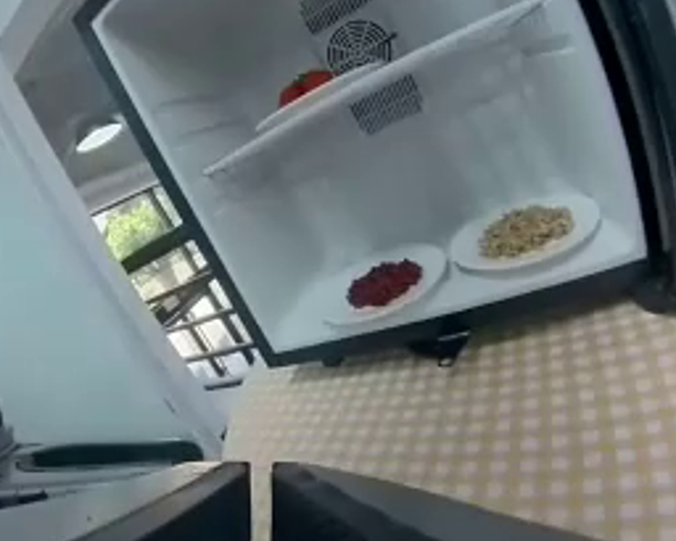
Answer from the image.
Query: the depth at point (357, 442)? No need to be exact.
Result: It's 35 centimeters away.
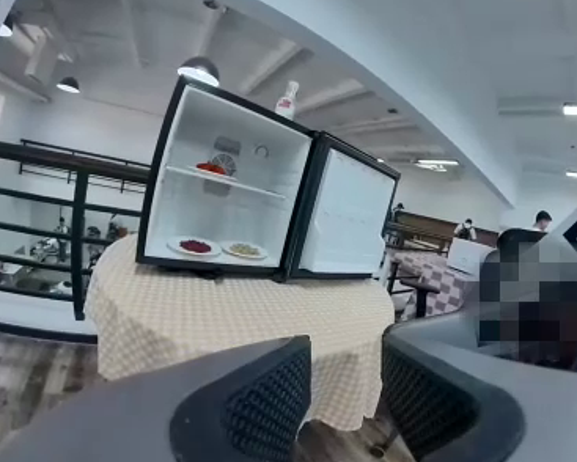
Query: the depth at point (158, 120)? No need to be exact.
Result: It's 435 centimeters away.
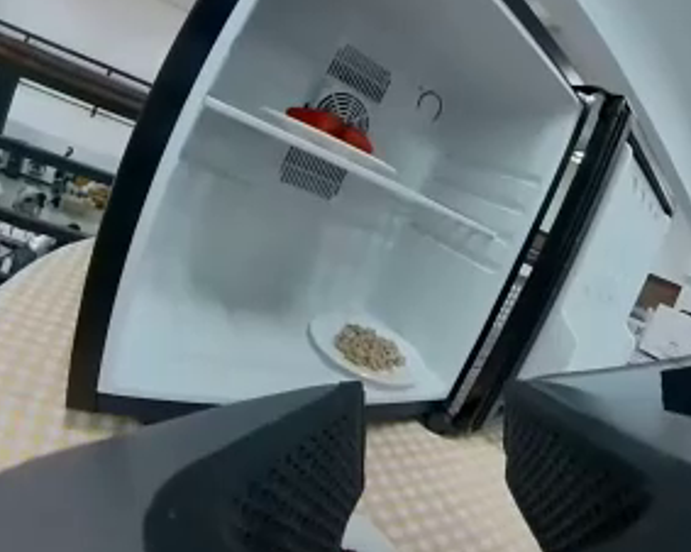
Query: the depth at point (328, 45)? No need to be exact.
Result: It's 41 centimeters away.
